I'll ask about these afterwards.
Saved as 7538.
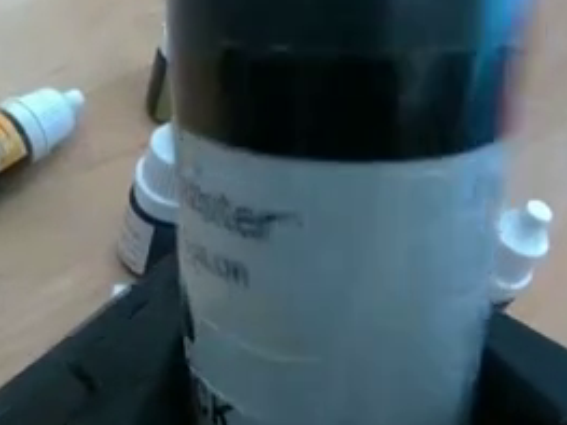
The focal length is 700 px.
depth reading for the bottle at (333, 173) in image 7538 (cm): 5.6
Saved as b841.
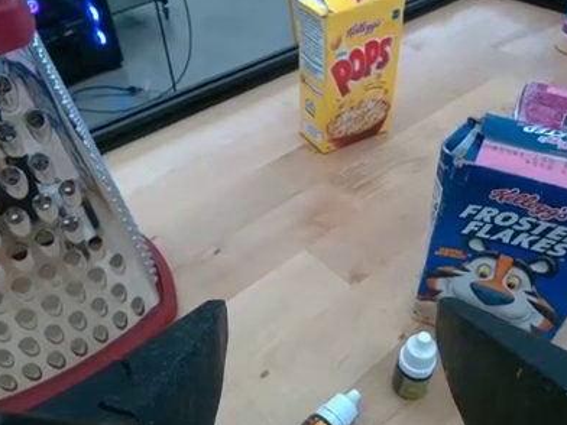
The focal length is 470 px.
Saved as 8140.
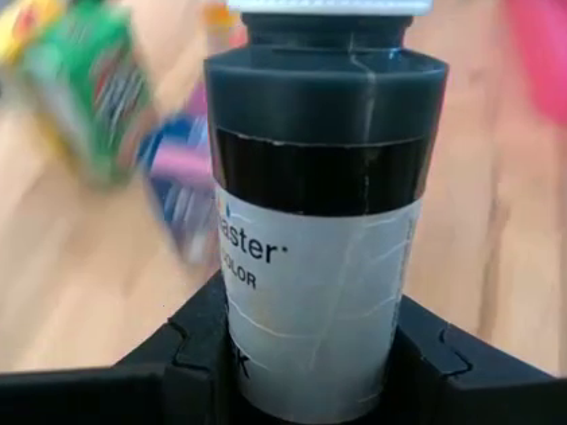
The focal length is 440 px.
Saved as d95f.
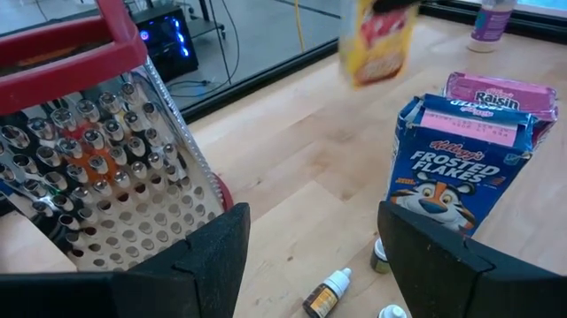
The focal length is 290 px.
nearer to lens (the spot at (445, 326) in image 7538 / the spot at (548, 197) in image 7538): spot at (445, 326) in image 7538
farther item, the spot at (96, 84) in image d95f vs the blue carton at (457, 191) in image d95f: blue carton at (457, 191) in image d95f
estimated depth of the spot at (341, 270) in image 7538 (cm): 5.9
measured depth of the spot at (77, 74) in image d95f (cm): 14.9
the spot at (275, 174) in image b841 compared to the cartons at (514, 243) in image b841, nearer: cartons at (514, 243) in image b841
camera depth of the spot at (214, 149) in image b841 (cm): 42.2
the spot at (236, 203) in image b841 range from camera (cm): 36.7
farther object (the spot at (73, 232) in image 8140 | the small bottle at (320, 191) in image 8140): spot at (73, 232) in image 8140
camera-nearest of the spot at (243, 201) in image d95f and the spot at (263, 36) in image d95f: spot at (243, 201) in image d95f
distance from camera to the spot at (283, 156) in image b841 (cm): 41.0
